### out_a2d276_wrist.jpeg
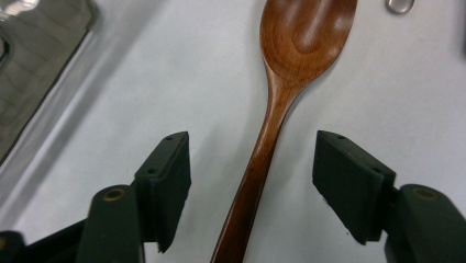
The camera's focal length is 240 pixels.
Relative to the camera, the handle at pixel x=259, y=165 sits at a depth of 0.114 metres.
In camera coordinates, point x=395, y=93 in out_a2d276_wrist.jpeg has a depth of 0.119 metres.
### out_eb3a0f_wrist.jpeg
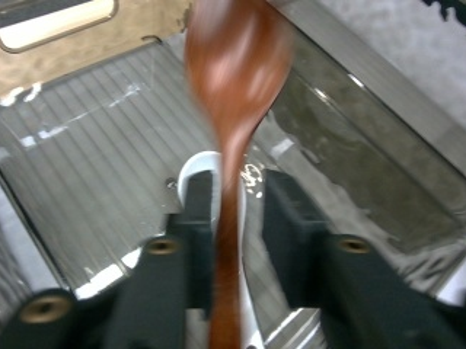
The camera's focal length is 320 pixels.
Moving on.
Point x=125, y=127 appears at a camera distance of 0.227 metres.
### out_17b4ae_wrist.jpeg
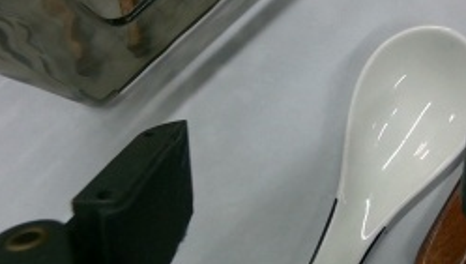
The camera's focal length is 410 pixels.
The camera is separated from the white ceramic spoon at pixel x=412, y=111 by 0.131 metres.
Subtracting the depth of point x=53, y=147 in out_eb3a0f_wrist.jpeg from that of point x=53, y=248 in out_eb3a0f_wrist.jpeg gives -0.029 metres.
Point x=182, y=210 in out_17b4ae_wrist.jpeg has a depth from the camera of 0.096 metres.
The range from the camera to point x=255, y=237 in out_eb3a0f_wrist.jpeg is 0.210 metres.
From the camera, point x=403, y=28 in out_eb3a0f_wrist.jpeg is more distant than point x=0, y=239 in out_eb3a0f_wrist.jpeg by 0.128 metres.
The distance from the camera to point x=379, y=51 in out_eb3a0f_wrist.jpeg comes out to 0.322 metres.
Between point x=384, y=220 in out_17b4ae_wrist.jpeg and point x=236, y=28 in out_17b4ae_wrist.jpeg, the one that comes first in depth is point x=384, y=220 in out_17b4ae_wrist.jpeg.
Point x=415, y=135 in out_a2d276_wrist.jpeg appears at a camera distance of 0.119 metres.
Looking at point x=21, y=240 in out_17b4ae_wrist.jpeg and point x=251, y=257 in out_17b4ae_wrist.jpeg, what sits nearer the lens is point x=21, y=240 in out_17b4ae_wrist.jpeg.
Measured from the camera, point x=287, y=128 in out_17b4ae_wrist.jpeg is 0.154 metres away.
